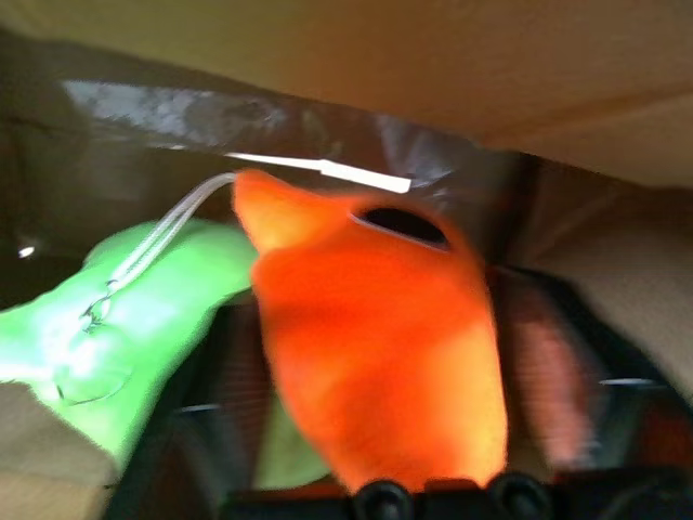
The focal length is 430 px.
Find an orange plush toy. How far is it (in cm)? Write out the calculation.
Pixel: (379, 347)
Edges: (264, 349), (491, 301)
Size in pixels = √((491 − 264)² + (349 − 301)²) = 232 px
Physical size ≈ 4.7 cm
Depth = focal length × physical size / size in pixels = 430 × 4.7 / 232 = 8.7 cm
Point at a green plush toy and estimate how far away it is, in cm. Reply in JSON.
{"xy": [153, 314], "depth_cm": 10.4}
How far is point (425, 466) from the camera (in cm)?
7.6
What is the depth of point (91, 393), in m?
0.096
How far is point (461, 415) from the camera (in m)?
0.080
